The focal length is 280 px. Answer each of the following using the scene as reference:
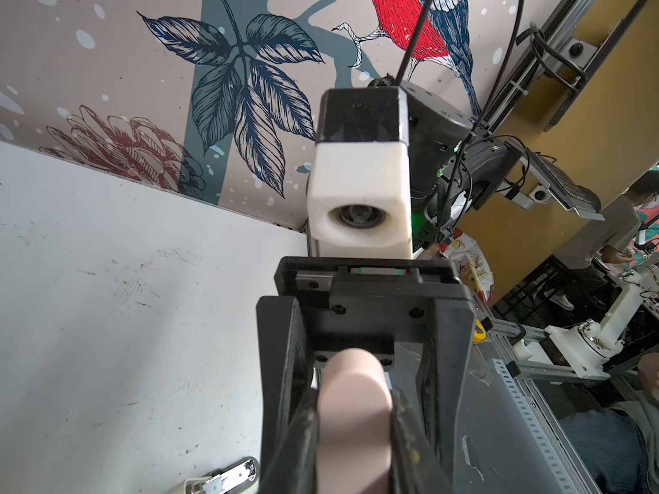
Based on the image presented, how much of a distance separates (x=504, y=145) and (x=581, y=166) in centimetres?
62.7

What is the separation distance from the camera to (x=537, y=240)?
1.020 meters

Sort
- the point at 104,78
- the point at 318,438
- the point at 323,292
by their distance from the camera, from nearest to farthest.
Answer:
the point at 318,438 < the point at 323,292 < the point at 104,78

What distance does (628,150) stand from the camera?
71.8 centimetres

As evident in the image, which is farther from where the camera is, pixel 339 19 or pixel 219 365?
pixel 339 19

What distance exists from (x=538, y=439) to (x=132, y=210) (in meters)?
0.888

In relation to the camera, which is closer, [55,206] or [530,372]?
[55,206]

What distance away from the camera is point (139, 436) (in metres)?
0.322

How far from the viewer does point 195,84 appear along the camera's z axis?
515mm

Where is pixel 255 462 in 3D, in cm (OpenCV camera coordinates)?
(-8.5, 23.6, 34.0)

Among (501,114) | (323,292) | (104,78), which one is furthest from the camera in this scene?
(501,114)

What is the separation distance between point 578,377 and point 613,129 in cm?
65.4

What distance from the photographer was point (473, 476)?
0.436 metres

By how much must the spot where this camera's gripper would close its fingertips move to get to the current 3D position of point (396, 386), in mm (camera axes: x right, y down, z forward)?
(114, 184, 400)

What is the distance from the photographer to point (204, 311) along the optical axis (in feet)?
1.479

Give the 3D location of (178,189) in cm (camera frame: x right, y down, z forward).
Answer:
(-33.8, -12.3, 66.1)

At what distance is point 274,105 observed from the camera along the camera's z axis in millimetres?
549

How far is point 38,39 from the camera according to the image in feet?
1.530

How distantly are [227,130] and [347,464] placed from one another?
60.6 cm

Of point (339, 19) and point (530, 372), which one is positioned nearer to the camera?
point (339, 19)

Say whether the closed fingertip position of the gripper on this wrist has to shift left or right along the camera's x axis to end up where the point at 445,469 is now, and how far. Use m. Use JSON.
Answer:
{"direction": "right", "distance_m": 0.019}

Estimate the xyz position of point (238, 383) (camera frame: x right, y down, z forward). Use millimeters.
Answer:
(-123, 175, 398)

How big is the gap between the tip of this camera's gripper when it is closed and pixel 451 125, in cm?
15.4

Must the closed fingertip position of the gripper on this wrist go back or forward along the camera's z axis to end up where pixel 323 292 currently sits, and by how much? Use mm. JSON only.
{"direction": "forward", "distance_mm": 61}

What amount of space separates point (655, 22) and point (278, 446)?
1007 mm

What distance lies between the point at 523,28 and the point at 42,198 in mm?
880

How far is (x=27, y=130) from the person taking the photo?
21.93 inches
